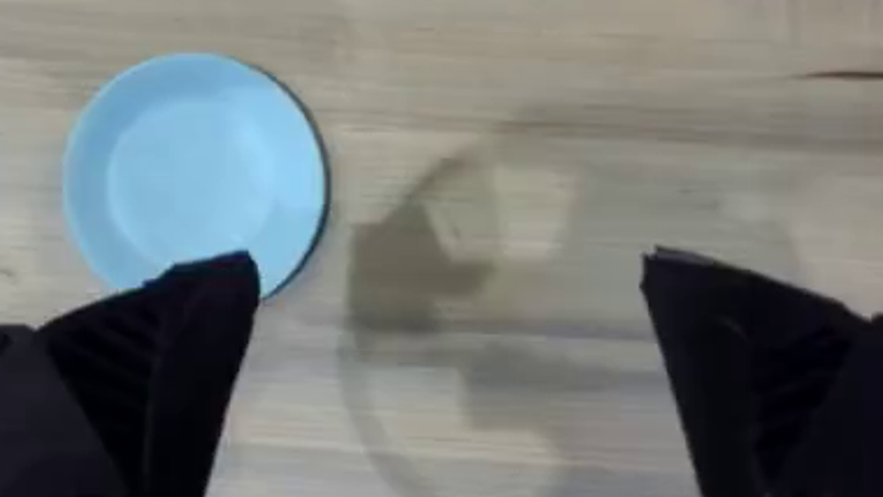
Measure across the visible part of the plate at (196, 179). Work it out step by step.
True span ~ 11.6 cm
Edges: (64, 167), (328, 179)
Span in pixels = sqrt((328 - 64)**2 + (179 - 167)**2) = 264 px
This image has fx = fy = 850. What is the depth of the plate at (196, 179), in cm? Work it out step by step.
Depth = focal length * true span / span in pixels = 850 * 11.6 / 264 = 37.3 cm
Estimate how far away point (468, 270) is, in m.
0.375
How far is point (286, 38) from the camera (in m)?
0.373
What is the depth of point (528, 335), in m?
0.375
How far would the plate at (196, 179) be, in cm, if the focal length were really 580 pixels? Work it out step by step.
Depth = focal length * true span / span in pixels = 580 * 11.6 / 264 = 25.5 cm
